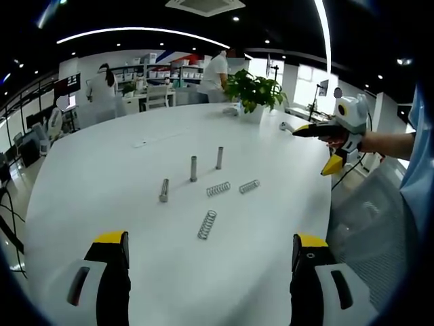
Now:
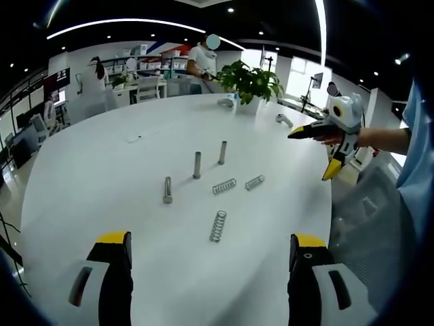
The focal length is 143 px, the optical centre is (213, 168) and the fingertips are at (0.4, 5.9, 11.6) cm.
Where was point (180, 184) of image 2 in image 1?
[176, 186]
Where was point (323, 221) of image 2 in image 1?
[320, 223]
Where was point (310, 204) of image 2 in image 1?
[307, 208]
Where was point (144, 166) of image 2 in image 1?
[146, 169]
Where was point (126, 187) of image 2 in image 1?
[127, 187]
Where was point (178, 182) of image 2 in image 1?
[175, 185]
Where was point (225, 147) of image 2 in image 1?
[222, 152]
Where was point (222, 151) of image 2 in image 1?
[219, 157]
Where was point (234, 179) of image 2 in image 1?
[229, 183]
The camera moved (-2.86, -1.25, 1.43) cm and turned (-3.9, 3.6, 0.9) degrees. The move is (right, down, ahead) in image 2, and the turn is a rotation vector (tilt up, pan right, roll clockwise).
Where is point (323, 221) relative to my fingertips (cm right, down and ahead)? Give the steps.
Same point in image 1: (320, 223)
Lens distortion: too large to triangulate
Estimated depth ≈ 22.3 cm
Right of the camera ≈ 23.5 cm
Down from the camera ≈ 11.3 cm
From the fingertips = (right, down, depth) - fingertips = (23.5, 11.3, 22.3) - (0.4, 5.9, 11.6) = (23.1, 5.4, 10.7) cm
Would the fingertips close on that exact spot? no
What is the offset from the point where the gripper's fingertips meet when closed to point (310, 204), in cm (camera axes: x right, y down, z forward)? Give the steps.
Same point in image 1: (307, 208)
Lens distortion: too large to triangulate
Estimated depth ≈ 26.4 cm
Right of the camera ≈ 22.1 cm
Down from the camera ≈ 8.0 cm
From the fingertips = (right, down, depth) - fingertips = (22.1, 8.0, 26.4) - (0.4, 5.9, 11.6) = (21.7, 2.1, 14.8) cm
Would the fingertips close on that exact spot? no
